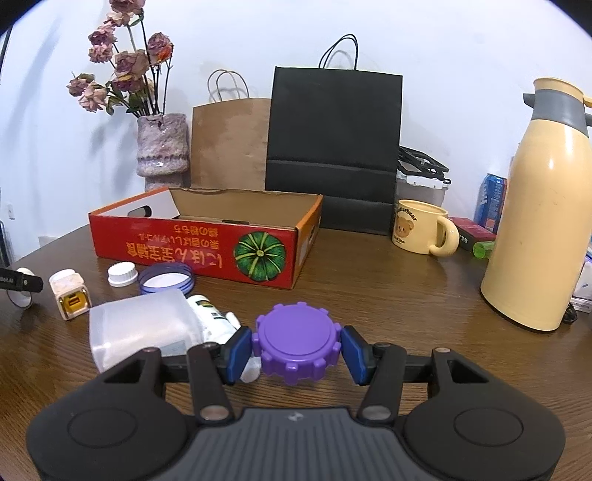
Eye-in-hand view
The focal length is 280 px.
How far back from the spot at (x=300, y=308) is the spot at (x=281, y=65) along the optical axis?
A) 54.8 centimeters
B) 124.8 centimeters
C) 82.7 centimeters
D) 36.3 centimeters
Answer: D
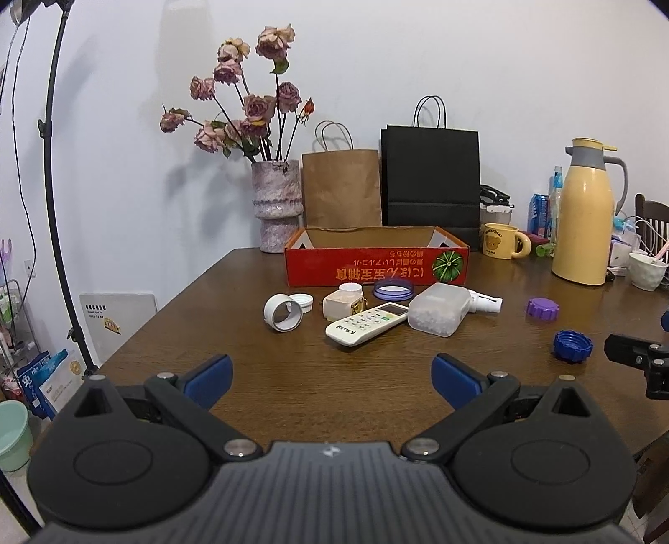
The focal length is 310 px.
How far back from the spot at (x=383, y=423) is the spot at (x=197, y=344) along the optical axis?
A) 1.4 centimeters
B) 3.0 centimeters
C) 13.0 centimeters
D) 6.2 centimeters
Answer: C
